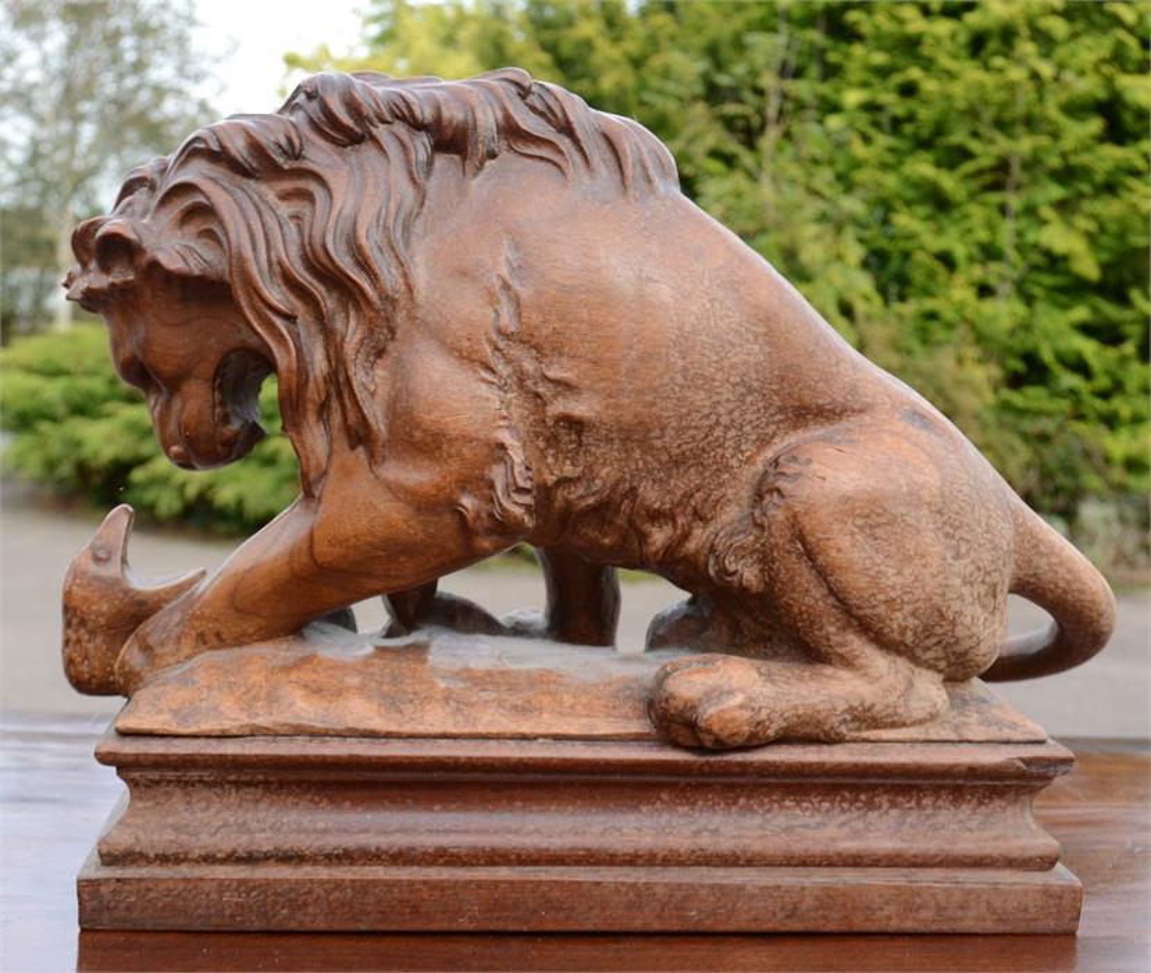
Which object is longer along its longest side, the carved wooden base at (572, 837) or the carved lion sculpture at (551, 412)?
The carved lion sculpture.
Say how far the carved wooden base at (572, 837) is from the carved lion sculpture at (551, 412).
18.6 cm.
